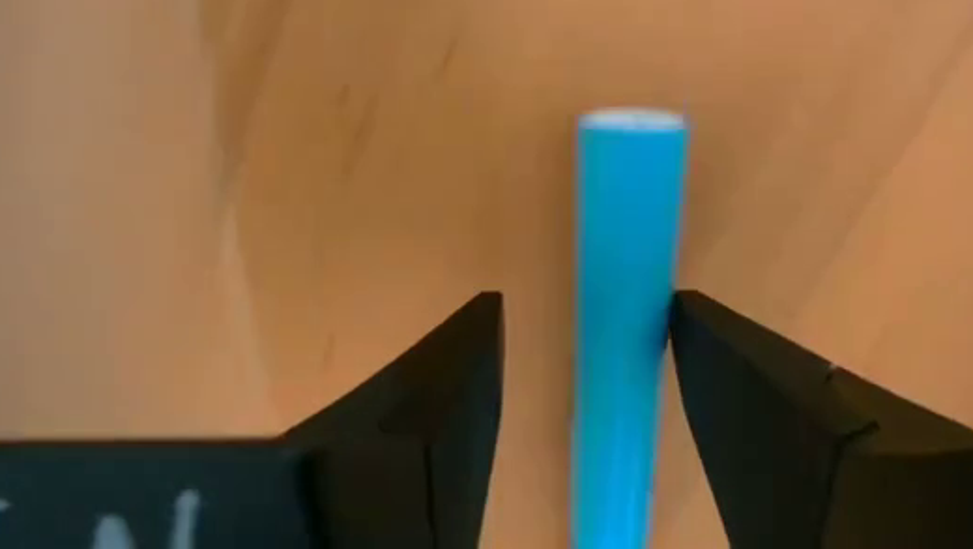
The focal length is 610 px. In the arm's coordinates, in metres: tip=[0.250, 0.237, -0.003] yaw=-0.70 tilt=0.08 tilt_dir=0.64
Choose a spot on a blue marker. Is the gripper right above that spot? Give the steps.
Blue marker: at (631, 250)
Where the gripper would land: (594, 322)
Offset right in the picture ≈ 0.006 m
Offset up in the picture ≈ 0.015 m
Picture right, in the arm's axes = (cos(yaw), sin(yaw)) = (cos(-0.70), sin(-0.70)) = (0.765, -0.644)
Picture up, in the arm's axes = (-sin(yaw), cos(yaw)) = (0.644, 0.765)
Move = offset right · picture right + offset up · picture up = 0.006 · (0.765, -0.644) + 0.015 · (0.644, 0.765) = (0.014, 0.008) m
Goal = tip + move = (0.250, 0.237) + (0.014, 0.008) = (0.264, 0.245) m
Distance to move = √(0.014² + 0.008²) = 0.016 m
Lined up (within 0.02 m)? 0.016 < 0.02, so yes
